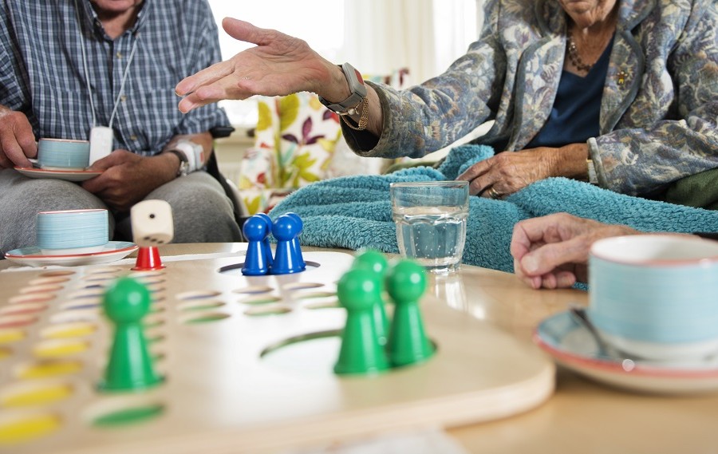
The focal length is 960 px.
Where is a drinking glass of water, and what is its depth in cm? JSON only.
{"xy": [431, 222], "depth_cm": 91.7}
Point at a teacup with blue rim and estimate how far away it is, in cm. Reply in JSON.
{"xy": [72, 231], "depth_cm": 100.5}
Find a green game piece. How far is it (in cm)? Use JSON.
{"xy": [128, 337], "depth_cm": 61.6}
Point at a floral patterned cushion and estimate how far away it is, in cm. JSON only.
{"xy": [299, 148], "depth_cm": 268.1}
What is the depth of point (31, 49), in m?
1.577
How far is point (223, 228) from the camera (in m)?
1.507
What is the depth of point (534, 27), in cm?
136.4
